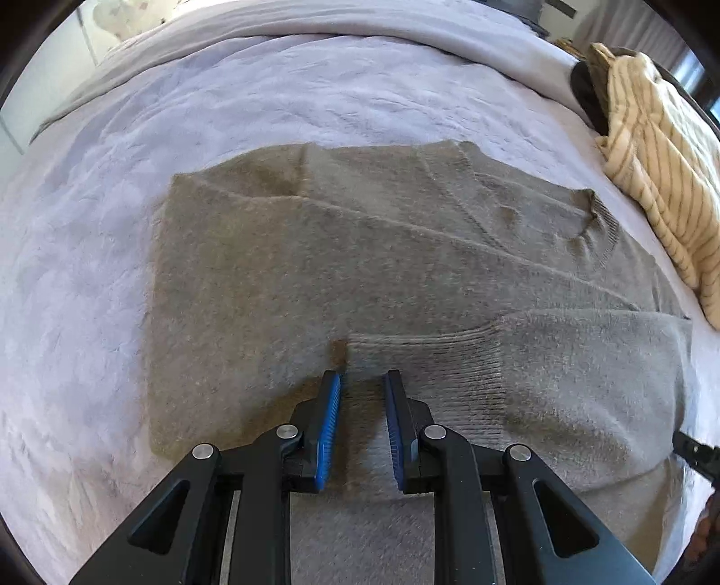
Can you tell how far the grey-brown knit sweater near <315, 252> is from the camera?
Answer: 0.130 metres.
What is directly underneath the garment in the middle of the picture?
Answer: A pale, wrinkled bed cover
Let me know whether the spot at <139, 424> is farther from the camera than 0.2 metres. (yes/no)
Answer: No.
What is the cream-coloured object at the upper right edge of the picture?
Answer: A ribbed piece of fabric
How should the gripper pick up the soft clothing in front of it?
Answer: Pinch a fold gently and lift slowly
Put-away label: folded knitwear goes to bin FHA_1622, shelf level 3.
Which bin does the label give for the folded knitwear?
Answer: The label says the folded knitwear goes to bin FHA_1622.
